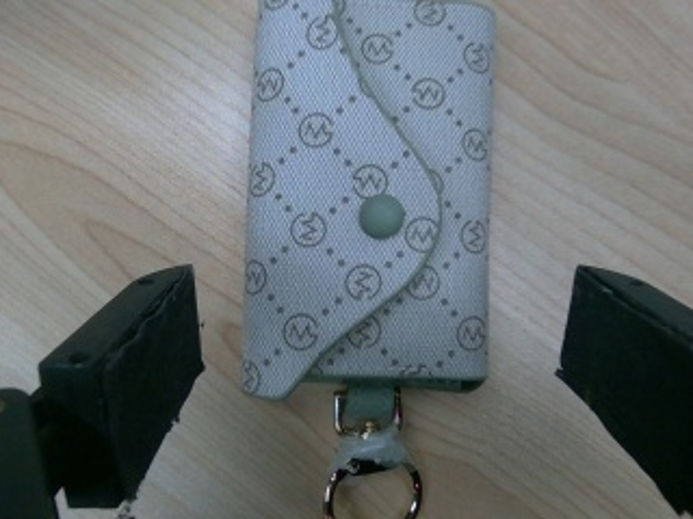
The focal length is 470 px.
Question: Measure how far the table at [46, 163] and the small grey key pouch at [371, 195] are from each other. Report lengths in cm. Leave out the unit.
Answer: 9.7

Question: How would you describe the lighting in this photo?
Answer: The lighting is rather dim, with darker areas towards the edges.

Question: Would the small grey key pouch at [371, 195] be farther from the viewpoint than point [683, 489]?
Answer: Yes.

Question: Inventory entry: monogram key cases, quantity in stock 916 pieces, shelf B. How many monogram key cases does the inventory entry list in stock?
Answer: The entry lists 916 pieces in stock.

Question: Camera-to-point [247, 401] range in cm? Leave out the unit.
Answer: 13.4

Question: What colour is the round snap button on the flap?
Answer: The snap button is green.

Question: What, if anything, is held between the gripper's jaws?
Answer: Nothing, the jaws are open

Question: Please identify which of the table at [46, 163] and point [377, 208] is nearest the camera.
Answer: point [377, 208]

